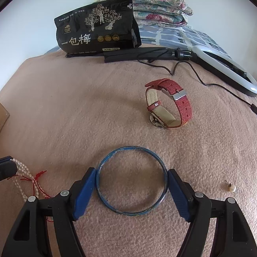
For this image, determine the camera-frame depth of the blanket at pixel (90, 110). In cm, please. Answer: 16.3 cm
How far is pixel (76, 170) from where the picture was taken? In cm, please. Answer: 11.9 cm
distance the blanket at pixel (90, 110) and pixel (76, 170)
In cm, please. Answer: 8.2 cm
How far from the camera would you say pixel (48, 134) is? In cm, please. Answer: 14.6 cm
